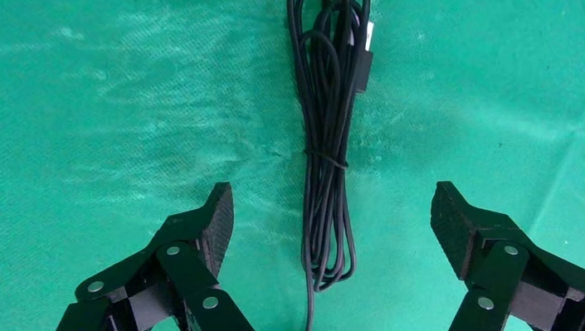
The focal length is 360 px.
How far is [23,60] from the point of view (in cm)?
13.2

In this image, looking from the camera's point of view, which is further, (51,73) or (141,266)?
(51,73)

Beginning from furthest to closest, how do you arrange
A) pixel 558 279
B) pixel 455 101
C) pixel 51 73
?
pixel 455 101
pixel 51 73
pixel 558 279

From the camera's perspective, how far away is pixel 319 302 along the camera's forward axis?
193mm

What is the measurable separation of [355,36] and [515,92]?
92mm

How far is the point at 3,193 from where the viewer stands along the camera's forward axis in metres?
0.14

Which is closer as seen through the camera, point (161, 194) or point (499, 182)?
point (161, 194)

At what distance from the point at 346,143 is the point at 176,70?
7.5 cm

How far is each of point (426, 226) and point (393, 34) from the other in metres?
0.10

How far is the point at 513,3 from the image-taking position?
0.16m

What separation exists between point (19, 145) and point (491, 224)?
0.17 meters

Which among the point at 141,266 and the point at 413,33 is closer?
the point at 141,266

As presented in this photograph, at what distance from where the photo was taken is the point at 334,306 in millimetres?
197

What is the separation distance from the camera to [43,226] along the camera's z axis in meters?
0.15

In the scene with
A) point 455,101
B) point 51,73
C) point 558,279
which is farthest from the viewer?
point 455,101

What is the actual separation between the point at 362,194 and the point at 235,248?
0.219ft

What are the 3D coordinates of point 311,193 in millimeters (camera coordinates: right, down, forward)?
(9, 13, 167)

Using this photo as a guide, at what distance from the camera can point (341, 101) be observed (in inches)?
6.00

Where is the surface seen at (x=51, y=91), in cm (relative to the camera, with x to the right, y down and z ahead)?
(-8.8, -2.7, 13.7)

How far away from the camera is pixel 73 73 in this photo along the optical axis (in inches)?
5.37

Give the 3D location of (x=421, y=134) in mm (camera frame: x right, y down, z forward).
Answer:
(63, -15, 173)

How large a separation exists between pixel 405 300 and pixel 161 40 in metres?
0.18

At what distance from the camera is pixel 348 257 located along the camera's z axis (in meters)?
0.19
